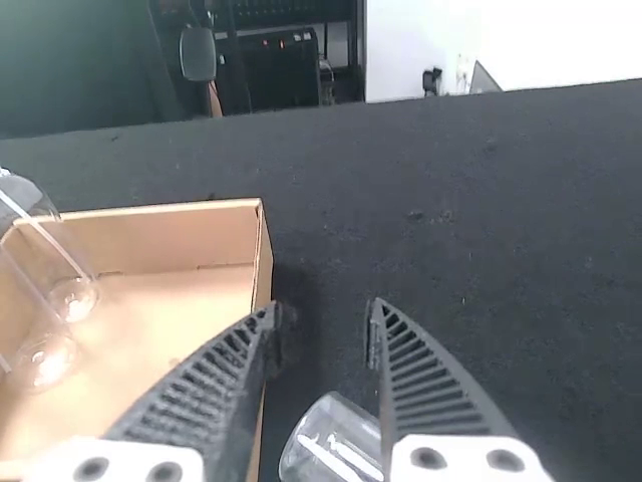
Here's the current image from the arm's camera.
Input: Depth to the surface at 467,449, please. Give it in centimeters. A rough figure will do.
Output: 8
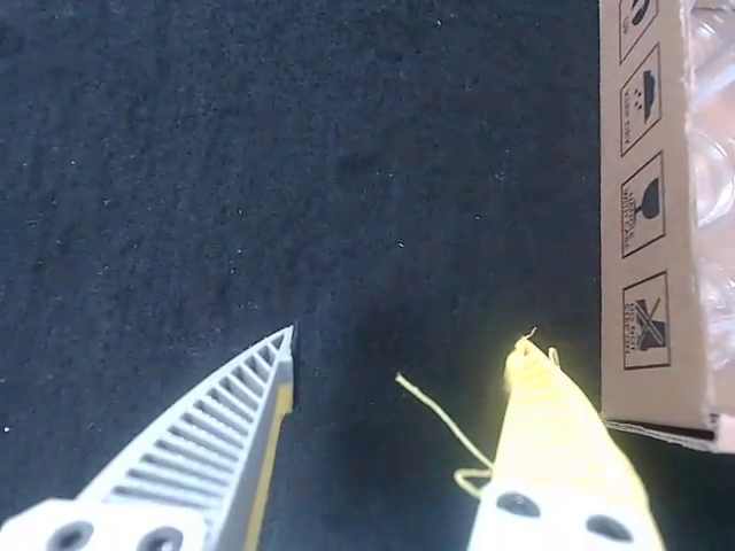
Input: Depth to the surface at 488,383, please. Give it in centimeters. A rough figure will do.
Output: 16
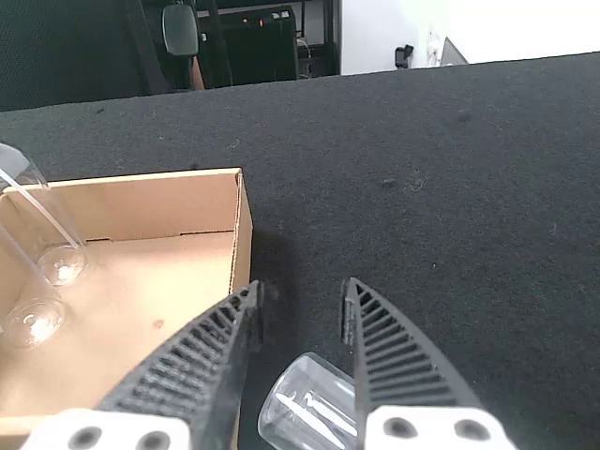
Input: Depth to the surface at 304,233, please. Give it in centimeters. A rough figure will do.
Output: 29
